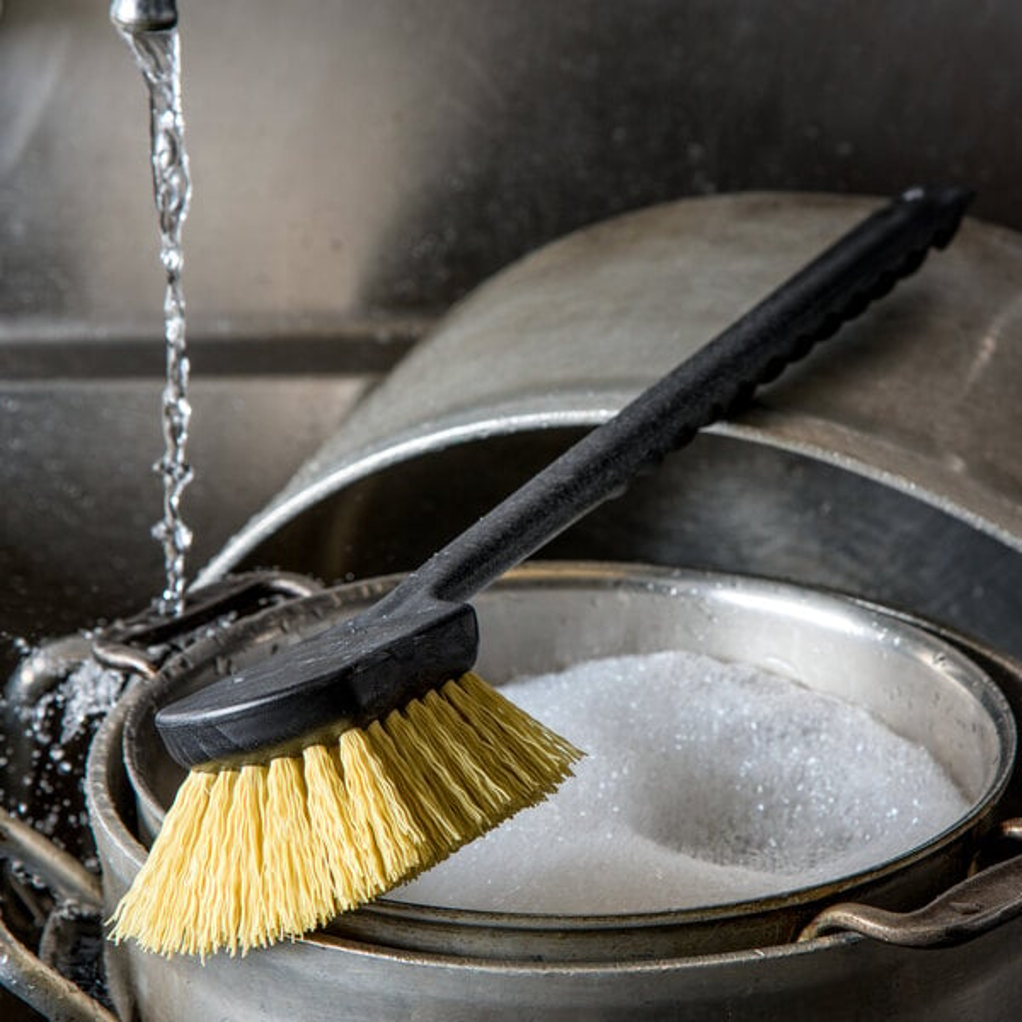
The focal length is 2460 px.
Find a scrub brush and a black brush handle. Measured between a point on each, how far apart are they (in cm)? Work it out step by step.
Scrub brush: pixel (406, 680), depth ≈ 82.7 cm
Black brush handle: pixel (545, 510), depth ≈ 93.6 cm
Difference across the image ≈ 7.5 cm
Depth difference = 93.6 - 82.7 = 10.9 cm
Total distance = √(difference across the image² + depth difference²) = √(7.5² + 10.9²) = 13.2 cm
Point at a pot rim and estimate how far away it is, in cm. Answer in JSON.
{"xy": [644, 583], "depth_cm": 104.4}
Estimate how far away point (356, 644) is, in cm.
82.2
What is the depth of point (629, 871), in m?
0.86
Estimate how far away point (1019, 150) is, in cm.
143.4
